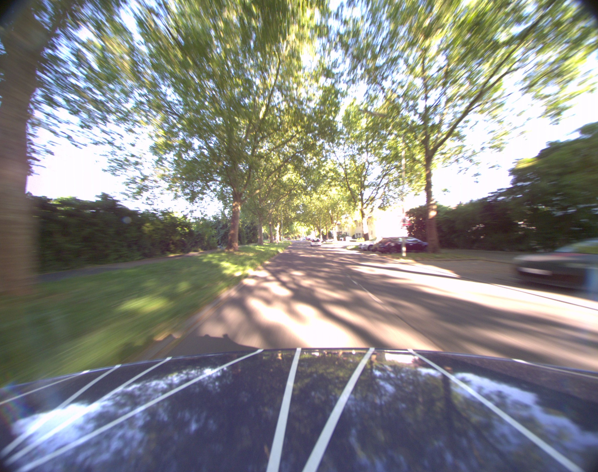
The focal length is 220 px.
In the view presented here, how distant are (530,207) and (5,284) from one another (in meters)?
21.5

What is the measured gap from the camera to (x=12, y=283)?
4.50 metres

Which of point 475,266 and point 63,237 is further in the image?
point 63,237

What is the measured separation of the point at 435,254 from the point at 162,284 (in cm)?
1516

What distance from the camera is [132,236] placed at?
15.0 meters

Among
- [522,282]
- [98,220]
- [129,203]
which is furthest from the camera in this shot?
[129,203]

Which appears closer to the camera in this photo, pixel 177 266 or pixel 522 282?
pixel 522 282

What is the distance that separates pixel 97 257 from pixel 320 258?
1385 centimetres

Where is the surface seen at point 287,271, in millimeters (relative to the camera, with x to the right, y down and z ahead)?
(-551, 1733, 10571)

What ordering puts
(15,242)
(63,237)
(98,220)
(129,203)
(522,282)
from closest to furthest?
(15,242), (522,282), (63,237), (98,220), (129,203)

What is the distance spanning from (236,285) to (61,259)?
1098cm

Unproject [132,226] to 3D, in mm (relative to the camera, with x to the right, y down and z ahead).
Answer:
(-11804, -633, 15336)

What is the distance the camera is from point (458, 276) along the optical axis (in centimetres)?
809

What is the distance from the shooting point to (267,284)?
776 cm

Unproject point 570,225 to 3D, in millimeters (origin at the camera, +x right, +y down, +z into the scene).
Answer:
(14790, -536, 11767)

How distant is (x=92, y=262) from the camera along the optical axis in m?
12.8

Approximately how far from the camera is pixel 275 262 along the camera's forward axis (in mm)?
14194

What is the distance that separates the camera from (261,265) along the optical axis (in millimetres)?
12338

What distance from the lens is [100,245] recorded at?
13439 millimetres

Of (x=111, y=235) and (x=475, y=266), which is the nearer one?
(x=475, y=266)

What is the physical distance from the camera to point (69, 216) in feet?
40.6

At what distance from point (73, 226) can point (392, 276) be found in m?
16.3

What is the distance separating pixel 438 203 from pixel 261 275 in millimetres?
25060
